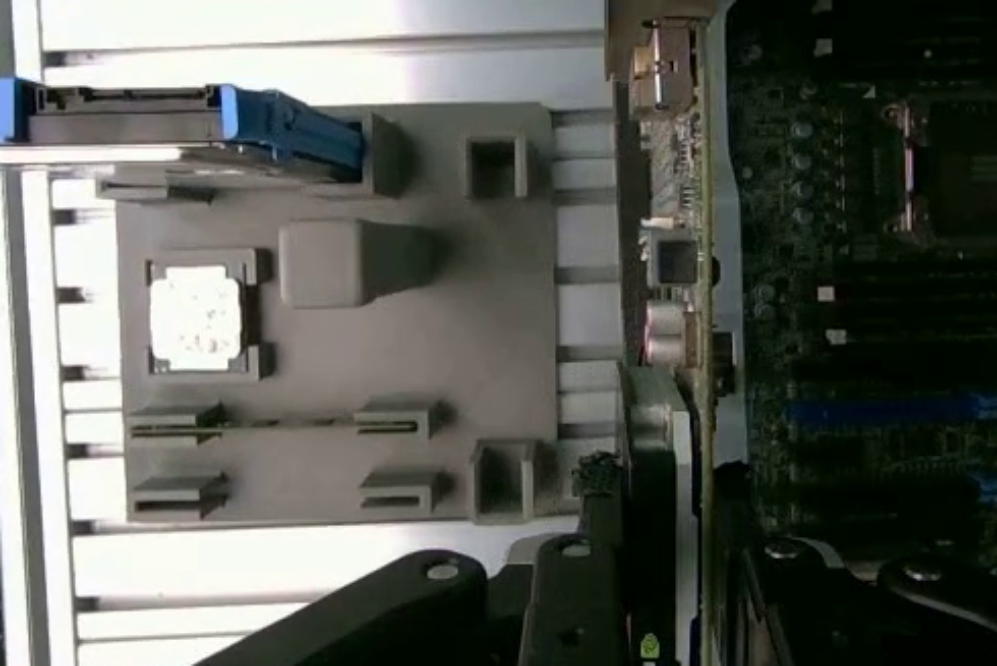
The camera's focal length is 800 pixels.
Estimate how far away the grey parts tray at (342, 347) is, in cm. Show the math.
True span ≈ 21.4 cm
Edges: (123, 324), (554, 309)
Apparent span = √((554 - 123)² + (324 - 309)²) = 431 px
Depth = focal length · true span / apparent span = 800 · 21.4 / 431 = 39.7 cm
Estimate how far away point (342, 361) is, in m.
0.401
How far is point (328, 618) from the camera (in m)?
0.088
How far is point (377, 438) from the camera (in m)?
0.400
